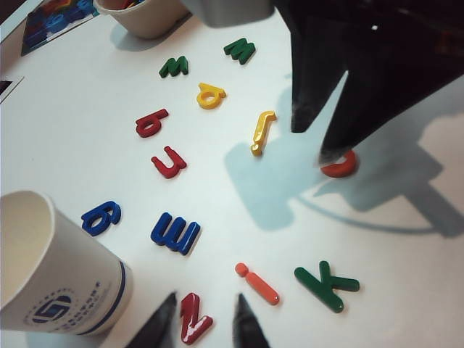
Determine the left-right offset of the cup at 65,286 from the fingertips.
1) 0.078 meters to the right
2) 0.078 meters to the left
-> 2) 0.078 meters to the left
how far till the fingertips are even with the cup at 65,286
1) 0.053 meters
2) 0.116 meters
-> 1) 0.053 meters
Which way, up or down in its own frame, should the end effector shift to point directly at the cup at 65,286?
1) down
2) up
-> 1) down
